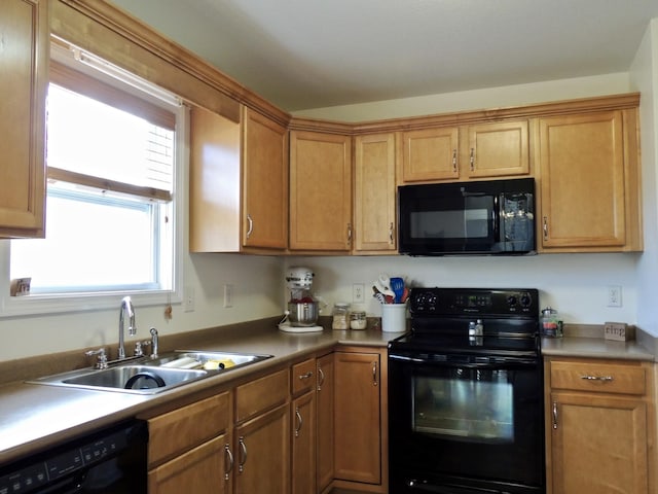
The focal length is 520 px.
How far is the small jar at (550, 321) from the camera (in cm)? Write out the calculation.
Endpoints: (550, 306), (550, 337)
True size ~ 17.2 cm
Size in the image = 337 - 306 = 31 px
Depth = focal length * true size / size in the image = 520 * 17.2 / 31 = 288.5 cm
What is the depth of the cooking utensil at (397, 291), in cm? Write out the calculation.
Endpoints: (397, 276), (398, 303)
True size ~ 16.6 cm
Size in the image = sqrt((398 - 397)**2 + (303 - 276)**2) = 27 px
Depth = focal length * true size / size in the image = 520 * 16.6 / 27 = 319.7 cm
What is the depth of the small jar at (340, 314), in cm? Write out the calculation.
Endpoints: (341, 302), (340, 330)
True size ~ 17.8 cm
Size in the image = sqrt((341 - 340)**2 + (330 - 302)**2) = 28 px
Depth = focal length * true size / size in the image = 520 * 17.8 / 28 = 330.6 cm
